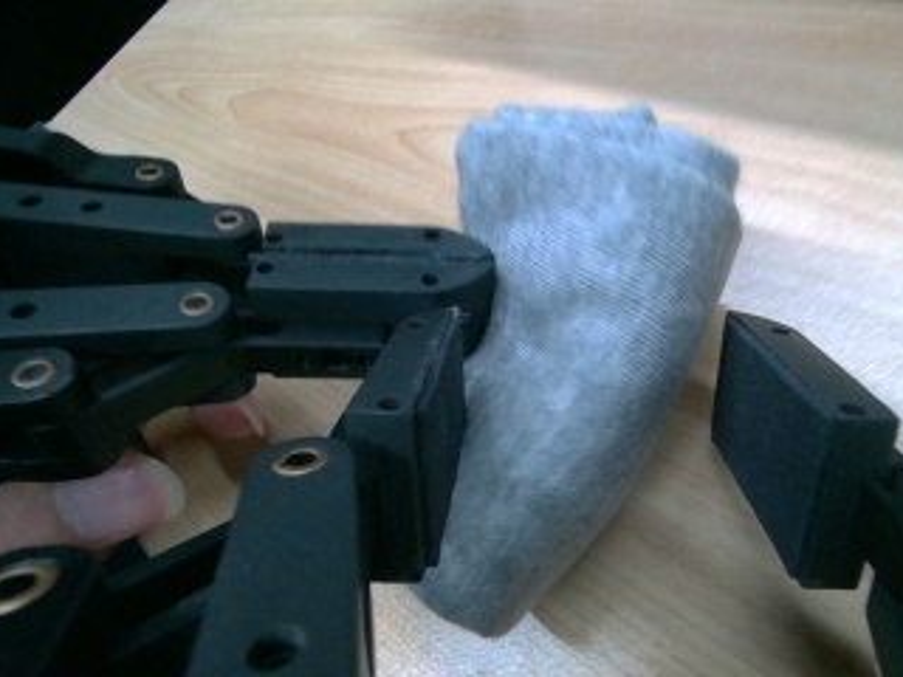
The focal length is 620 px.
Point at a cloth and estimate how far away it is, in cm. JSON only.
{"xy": [596, 204], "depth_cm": 8.3}
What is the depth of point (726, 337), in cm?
9.0
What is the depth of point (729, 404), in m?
0.09
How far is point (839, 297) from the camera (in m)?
0.11
